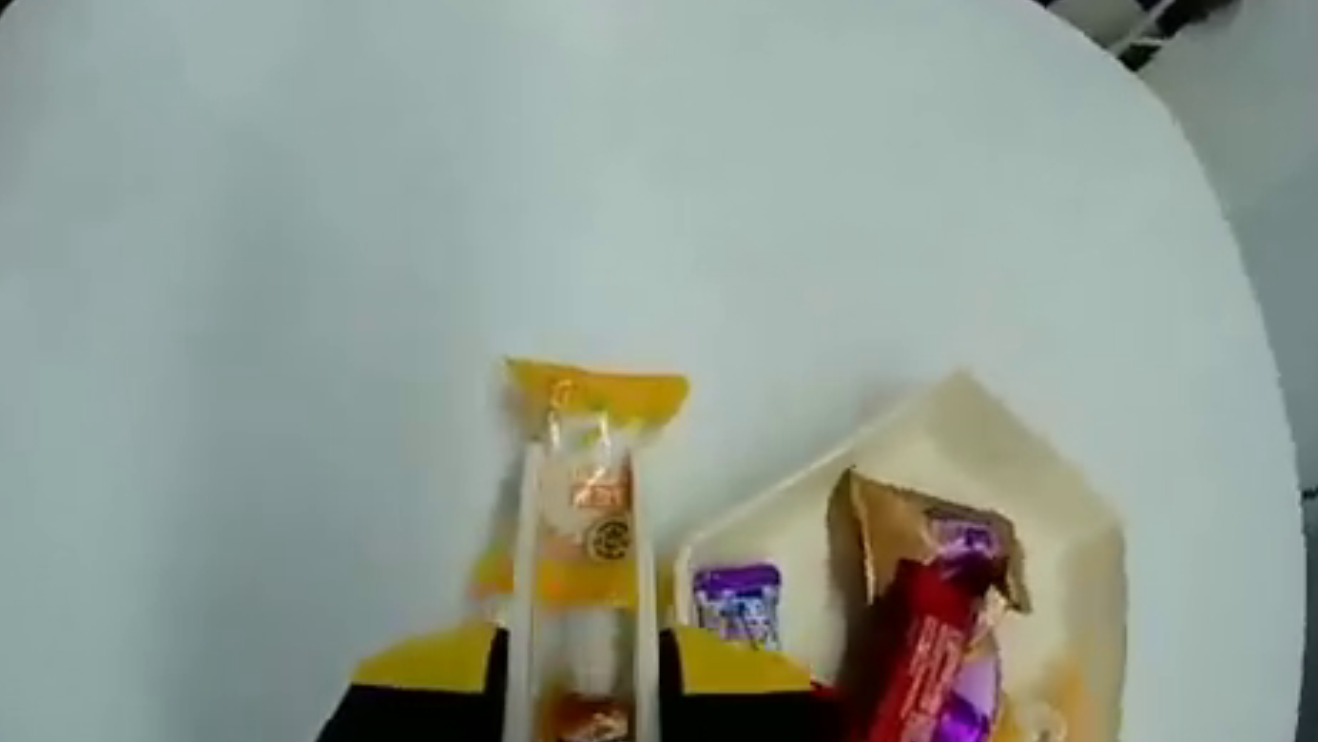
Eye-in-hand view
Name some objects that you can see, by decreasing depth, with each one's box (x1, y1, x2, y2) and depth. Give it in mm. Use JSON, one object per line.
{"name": "brown snack package", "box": [836, 468, 1030, 614], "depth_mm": 156}
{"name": "purple candy package", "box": [693, 562, 782, 651], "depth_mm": 148}

